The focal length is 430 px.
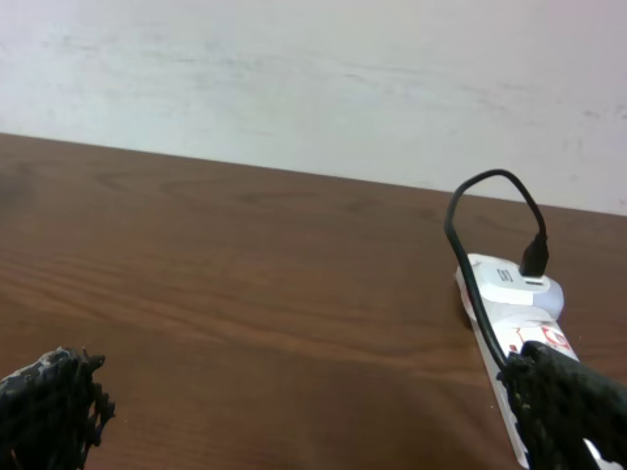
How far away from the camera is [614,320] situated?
381 millimetres

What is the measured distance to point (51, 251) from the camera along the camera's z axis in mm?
399

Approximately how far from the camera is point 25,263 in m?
0.381

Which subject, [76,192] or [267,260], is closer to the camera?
[267,260]

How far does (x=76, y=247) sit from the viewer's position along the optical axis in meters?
0.408

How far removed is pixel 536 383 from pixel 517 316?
0.259 metres

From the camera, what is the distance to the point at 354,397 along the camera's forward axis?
0.289m

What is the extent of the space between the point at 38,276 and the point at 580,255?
54.7cm

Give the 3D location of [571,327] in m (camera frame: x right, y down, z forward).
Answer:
(0.219, 0.078, 0.370)

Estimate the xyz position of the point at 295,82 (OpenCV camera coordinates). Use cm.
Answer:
(-2.4, -20.1, 55.6)

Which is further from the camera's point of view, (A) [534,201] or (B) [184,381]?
(A) [534,201]

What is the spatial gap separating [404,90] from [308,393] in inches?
16.19

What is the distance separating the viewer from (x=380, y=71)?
0.540m

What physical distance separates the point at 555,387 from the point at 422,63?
519 mm

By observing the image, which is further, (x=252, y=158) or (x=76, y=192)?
(x=252, y=158)

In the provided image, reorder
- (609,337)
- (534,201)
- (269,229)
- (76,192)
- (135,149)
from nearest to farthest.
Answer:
(609,337) < (269,229) < (76,192) < (534,201) < (135,149)

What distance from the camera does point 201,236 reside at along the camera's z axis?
44.3cm

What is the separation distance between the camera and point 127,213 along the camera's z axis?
47.1cm

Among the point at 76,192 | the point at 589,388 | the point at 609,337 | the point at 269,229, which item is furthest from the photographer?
the point at 76,192

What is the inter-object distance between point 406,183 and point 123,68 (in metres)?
0.425

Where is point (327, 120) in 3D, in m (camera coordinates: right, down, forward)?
(0.018, -0.156, 0.578)

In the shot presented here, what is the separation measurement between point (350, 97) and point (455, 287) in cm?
29.2

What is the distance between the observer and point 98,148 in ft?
2.071
